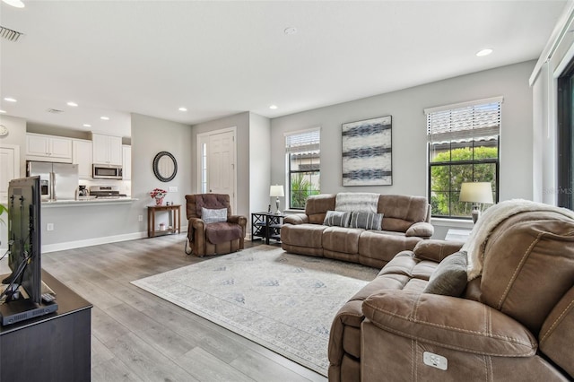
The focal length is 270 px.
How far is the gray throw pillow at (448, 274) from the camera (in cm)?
127.1
